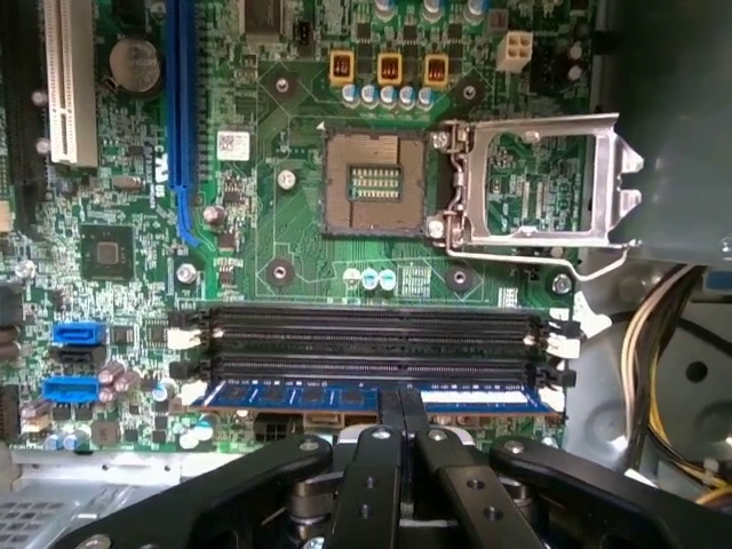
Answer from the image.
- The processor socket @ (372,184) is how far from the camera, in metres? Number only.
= 0.184
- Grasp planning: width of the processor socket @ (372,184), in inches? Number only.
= 1.5
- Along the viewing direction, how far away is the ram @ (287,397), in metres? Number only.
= 0.176
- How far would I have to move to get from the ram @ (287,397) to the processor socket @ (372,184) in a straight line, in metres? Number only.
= 0.091
